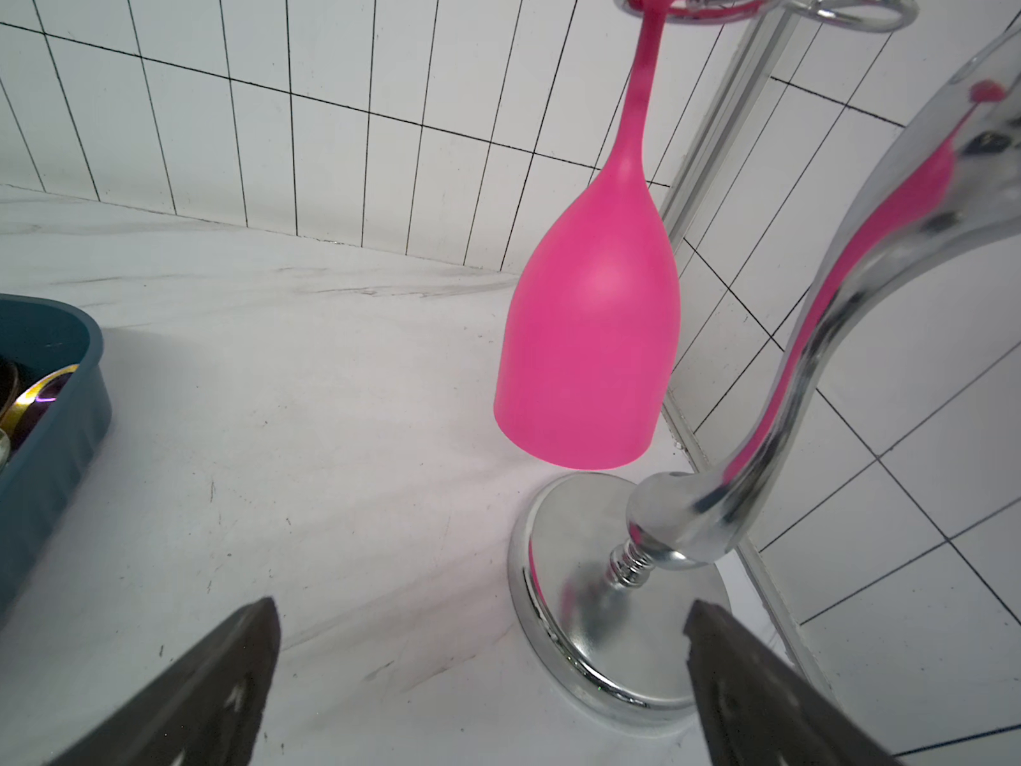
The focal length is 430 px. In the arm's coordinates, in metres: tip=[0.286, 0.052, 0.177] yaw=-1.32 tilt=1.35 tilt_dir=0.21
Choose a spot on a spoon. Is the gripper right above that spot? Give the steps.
Spoon: at (594, 317)
Going straight down, the gripper lands: below the picture
Gap right in the picture ≈ 0.041 m
Gap up in the picture ≈ 0.107 m
Picture right, in the arm's axes = (cos(yaw), sin(yaw)) = (cos(-1.32), sin(-1.32)) = (0.248, -0.969)
Picture up, in the arm's axes = (-sin(yaw), cos(yaw)) = (0.969, 0.248)
Move = gap right × picture right + gap up × picture up = 0.041 × (0.248, -0.969) + 0.107 × (0.969, 0.248) = (0.114, -0.013) m
New position = tip + move = (0.286, 0.052) + (0.114, -0.013) = (0.400, 0.039) m
Distance to move = √(0.114² + (-0.013)²) = 0.115 m
Lined up (within 0.02 m)? 0.115 ≥ 0.02, so no
